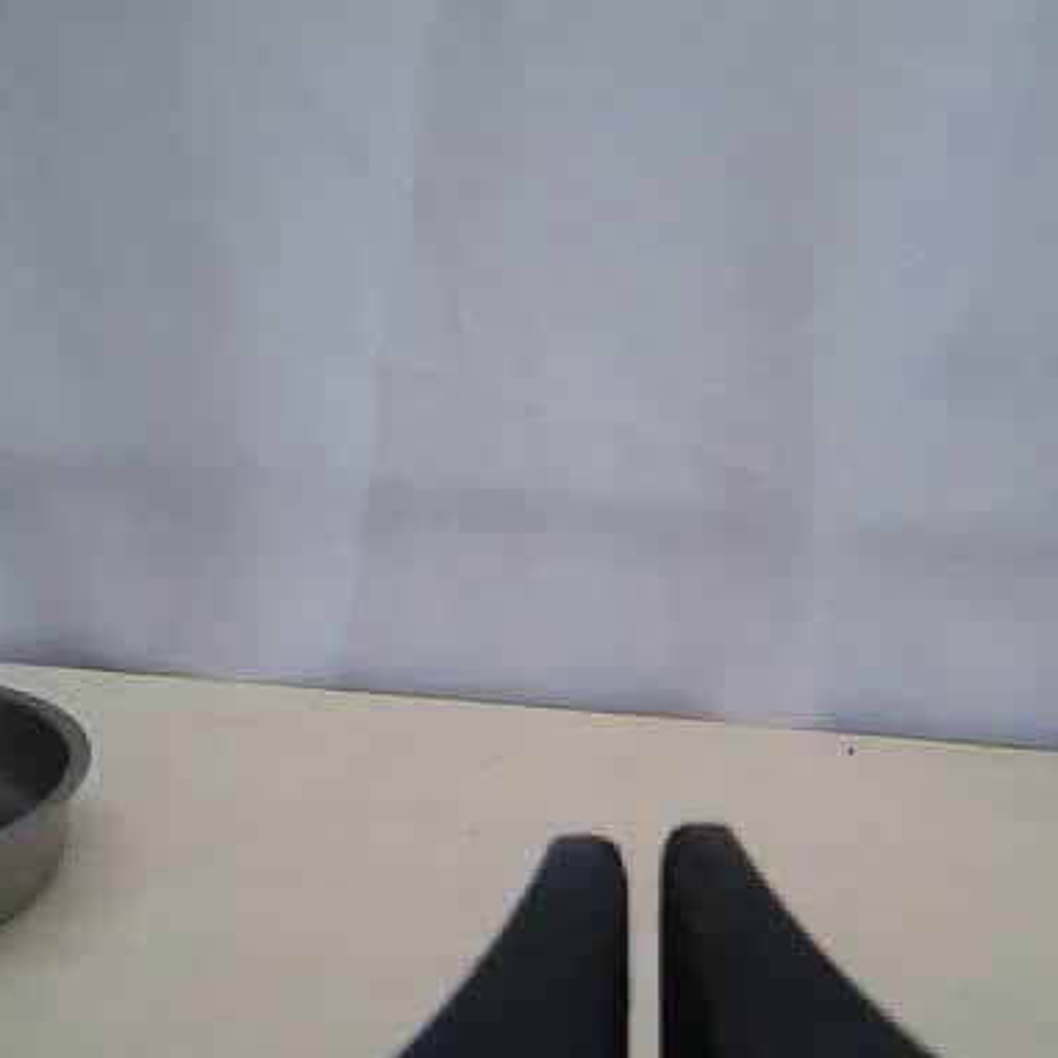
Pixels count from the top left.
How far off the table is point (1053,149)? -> It's 30.5 centimeters up.
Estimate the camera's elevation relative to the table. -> The camera is at 30.7 centimeters.
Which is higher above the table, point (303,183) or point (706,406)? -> Point (303,183) is higher.
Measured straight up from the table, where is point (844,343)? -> Its height is 21.0 centimeters.
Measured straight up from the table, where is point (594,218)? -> It's 25.8 centimeters up.
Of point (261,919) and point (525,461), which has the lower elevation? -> It's point (261,919).
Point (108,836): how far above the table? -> It's 0.0 centimeters up.
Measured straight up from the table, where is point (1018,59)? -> Its height is 34.2 centimeters.
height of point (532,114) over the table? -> Its height is 30.1 centimeters.
